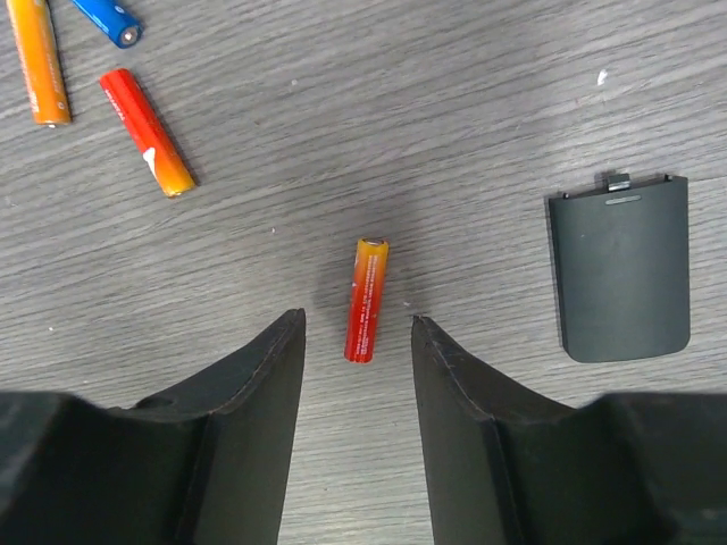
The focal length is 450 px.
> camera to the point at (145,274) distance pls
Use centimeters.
Roughly 17 cm from the viewpoint.
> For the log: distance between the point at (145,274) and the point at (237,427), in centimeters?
About 12 cm.
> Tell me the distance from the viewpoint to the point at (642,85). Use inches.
5 in, roughly.
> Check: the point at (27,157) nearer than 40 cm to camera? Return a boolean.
True
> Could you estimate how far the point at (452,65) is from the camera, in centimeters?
It's 13 cm away.
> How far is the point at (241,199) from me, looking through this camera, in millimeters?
154 mm.
